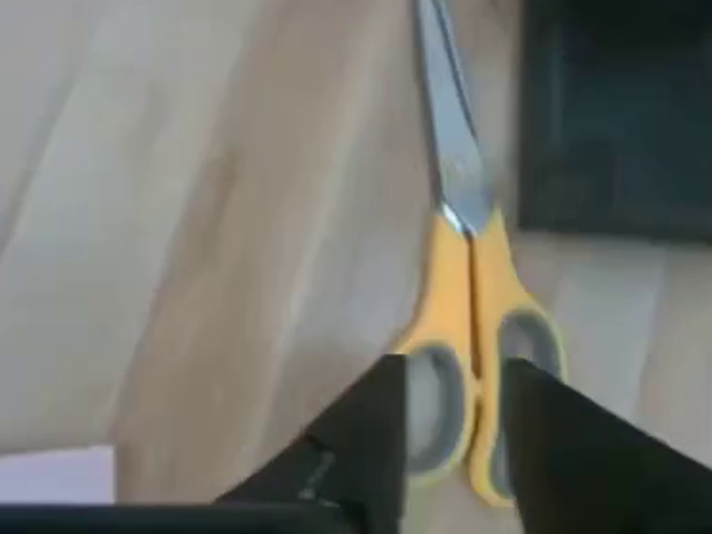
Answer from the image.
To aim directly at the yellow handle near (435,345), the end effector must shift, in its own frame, down.
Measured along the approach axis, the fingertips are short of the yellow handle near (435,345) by 9.8 cm.
